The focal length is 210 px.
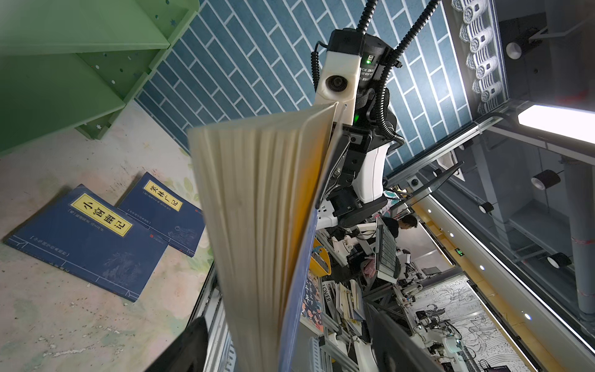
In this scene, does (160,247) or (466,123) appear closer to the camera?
(160,247)

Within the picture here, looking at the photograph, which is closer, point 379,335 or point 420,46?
point 379,335

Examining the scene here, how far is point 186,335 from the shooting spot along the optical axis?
0.072 m

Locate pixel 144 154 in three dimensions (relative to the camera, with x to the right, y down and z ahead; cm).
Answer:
(-39.2, -12.4, 56.3)

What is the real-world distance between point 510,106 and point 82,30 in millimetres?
1018

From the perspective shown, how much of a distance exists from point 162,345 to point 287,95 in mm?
678

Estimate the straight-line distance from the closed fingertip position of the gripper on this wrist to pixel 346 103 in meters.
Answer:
0.166

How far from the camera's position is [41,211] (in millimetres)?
339

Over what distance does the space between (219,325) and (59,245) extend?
12.96 inches

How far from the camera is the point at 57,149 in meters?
0.402

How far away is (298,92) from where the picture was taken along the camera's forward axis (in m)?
0.672

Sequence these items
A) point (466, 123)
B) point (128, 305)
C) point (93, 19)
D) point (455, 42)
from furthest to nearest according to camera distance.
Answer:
point (466, 123), point (455, 42), point (128, 305), point (93, 19)

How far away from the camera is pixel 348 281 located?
55.41 inches

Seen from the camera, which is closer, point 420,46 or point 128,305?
point 128,305

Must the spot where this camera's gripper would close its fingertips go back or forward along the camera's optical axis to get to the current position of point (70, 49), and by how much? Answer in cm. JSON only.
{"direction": "forward", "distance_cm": 10.9}

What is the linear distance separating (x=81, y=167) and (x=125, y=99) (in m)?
0.155

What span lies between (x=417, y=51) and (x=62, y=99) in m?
0.819

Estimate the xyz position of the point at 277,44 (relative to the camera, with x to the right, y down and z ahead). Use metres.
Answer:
(-0.036, -0.434, 0.609)

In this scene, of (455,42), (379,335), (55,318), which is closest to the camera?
(379,335)

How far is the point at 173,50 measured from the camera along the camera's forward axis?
0.625 meters

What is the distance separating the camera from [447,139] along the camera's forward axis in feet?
2.417

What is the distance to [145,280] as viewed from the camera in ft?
1.321

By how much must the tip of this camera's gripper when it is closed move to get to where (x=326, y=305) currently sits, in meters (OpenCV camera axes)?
(0.211, 0.490, 1.096)

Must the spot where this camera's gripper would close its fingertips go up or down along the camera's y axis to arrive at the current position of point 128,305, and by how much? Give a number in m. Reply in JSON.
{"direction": "down", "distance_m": 0.117}

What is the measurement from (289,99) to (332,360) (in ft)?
2.987

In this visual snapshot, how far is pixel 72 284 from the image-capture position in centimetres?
32.5

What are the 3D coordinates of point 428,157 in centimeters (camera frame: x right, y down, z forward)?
(50.3, -15.3, 75.4)
